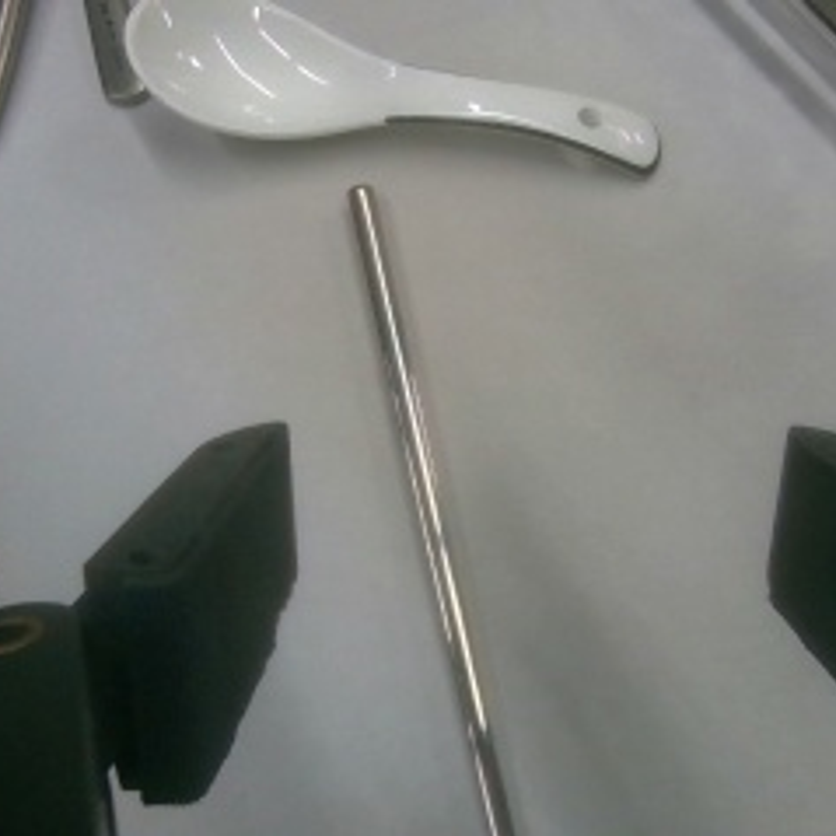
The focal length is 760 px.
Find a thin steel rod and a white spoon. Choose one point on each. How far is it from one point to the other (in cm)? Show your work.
Thin steel rod: pixel (358, 197), depth: about 19.3 cm
White spoon: pixel (250, 71), depth: about 19.4 cm
Gap across the image: about 4.3 cm
Depth gap = 19.4 - 19.3 = 0.1 cm
Straight-line distance = sqrt(gap across the image^2 + depth gap^2) = sqrt(4.3^2 + 0.1^2) = 4.3 cm
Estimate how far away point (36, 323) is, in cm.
18.3
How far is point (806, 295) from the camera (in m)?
0.183
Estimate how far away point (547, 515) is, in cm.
16.6
